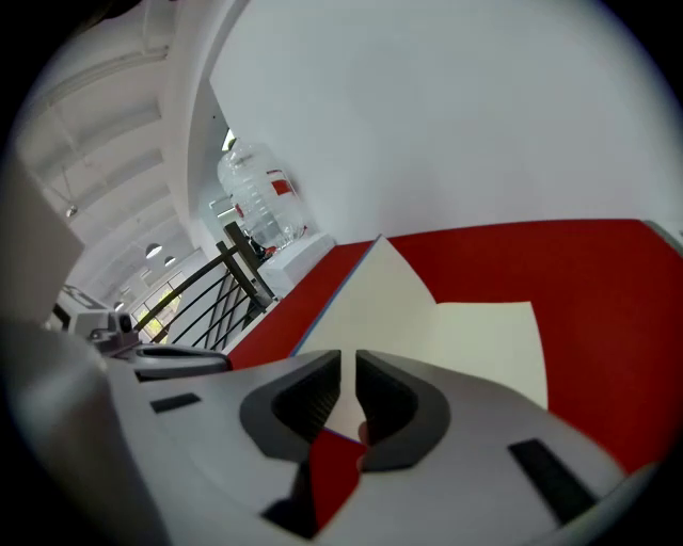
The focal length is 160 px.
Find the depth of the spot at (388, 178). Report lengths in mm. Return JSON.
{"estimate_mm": 449}

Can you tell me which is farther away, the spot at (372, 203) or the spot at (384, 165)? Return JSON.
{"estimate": "spot at (372, 203)"}

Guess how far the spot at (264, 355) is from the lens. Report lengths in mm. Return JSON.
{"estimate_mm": 324}

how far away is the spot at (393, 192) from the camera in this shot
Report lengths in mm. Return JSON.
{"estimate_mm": 470}

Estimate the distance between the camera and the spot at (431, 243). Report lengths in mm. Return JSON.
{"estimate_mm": 414}

